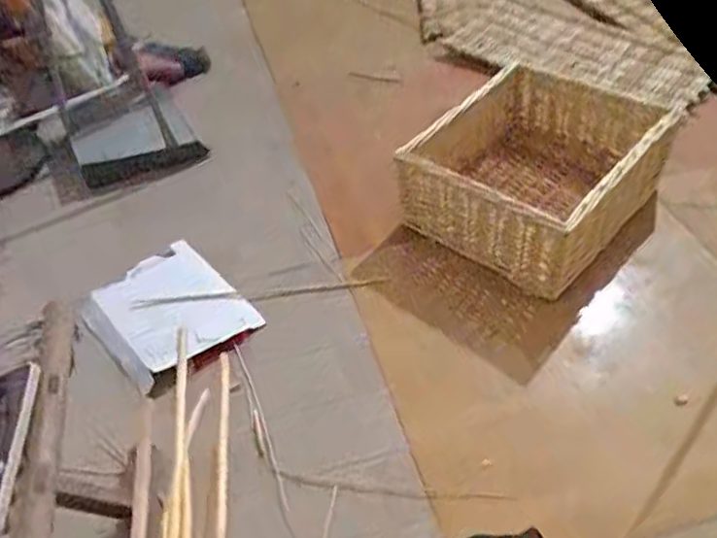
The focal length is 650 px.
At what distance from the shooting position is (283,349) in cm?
112.8

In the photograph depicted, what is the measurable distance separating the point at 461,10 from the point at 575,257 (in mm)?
1201

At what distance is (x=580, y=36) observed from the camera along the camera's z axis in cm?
182.3

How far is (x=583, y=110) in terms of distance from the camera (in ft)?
4.57

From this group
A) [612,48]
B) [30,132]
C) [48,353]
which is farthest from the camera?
[612,48]

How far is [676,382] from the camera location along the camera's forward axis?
94.7 centimetres

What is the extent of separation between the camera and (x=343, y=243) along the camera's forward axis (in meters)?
1.45

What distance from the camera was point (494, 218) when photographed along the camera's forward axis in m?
1.10

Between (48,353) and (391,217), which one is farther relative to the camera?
(391,217)

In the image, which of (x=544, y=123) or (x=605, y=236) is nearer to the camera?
(x=605, y=236)

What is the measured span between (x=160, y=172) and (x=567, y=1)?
1424 mm

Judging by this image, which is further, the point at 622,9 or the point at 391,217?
the point at 622,9

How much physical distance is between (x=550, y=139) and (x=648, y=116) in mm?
197

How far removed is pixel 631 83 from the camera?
5.367 feet

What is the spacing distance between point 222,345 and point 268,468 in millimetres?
231

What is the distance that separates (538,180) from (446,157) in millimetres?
224

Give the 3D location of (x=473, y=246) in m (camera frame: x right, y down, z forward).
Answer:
(0.203, -0.040, 1.155)

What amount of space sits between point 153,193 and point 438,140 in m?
0.69

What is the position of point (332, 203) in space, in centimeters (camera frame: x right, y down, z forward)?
(-5.5, -14.1, 140.1)

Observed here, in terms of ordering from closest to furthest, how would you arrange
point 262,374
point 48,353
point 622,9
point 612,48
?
point 48,353
point 262,374
point 612,48
point 622,9

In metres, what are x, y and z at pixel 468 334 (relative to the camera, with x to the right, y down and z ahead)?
(0.190, 0.113, 1.128)

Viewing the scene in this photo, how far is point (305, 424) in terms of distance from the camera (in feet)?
3.02

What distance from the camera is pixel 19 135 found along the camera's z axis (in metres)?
1.32
